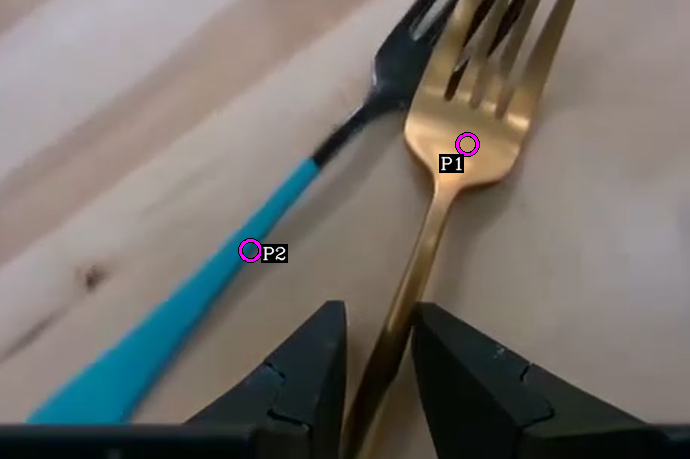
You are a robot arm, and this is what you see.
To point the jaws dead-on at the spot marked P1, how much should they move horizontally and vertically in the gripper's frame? right: 0.6 inches, then up: 1.5 inches
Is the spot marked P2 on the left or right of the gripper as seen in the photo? left
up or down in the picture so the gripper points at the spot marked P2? up
